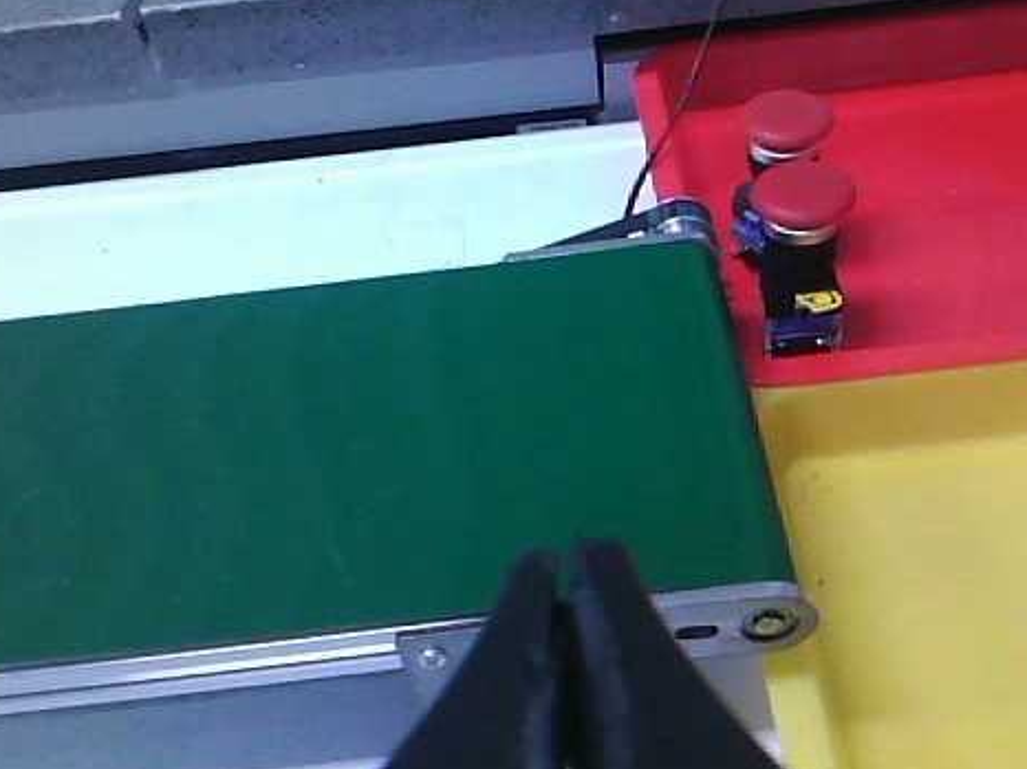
Question: If an object at the centre and the red button at (801, 195) were listed from right to left, would the red button at (801, 195) be listed after or before the centre object?
A) after
B) before
Answer: B) before

Question: To centre the red button at (801, 195), which direction would be productive to pan, right or left?
A) right
B) left
Answer: A) right

